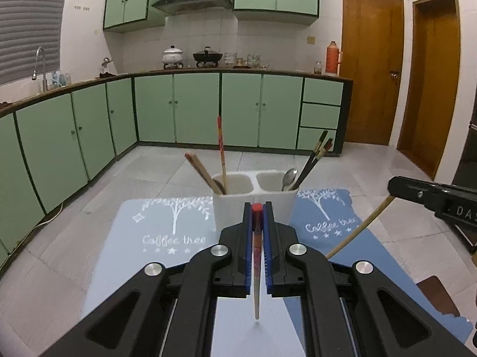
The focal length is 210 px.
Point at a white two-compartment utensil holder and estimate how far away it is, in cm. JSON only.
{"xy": [252, 187], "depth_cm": 37.2}
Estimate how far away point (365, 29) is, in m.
1.993
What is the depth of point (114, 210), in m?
1.121
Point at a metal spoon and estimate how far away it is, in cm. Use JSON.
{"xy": [290, 174], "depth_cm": 40.1}
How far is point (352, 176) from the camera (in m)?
1.720
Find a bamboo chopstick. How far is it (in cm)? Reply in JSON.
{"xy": [191, 157], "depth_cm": 27.1}
